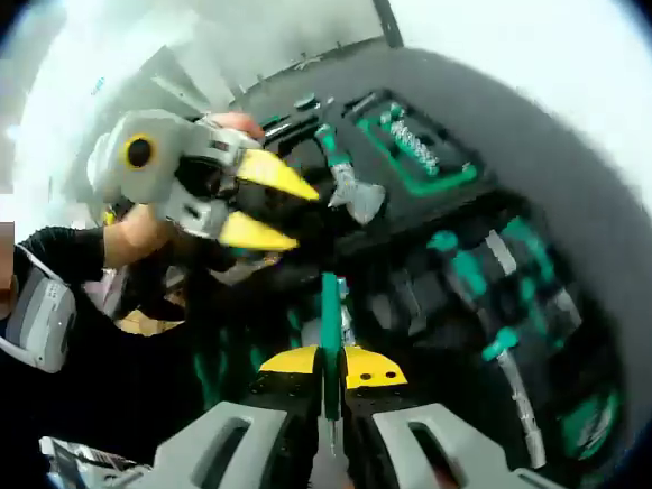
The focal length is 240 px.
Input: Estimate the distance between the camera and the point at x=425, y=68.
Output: Approximately 0.396 m.
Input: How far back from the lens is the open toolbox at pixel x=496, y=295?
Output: Approximately 0.131 m.
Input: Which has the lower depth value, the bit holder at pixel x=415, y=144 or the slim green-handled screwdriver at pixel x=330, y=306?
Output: The slim green-handled screwdriver.
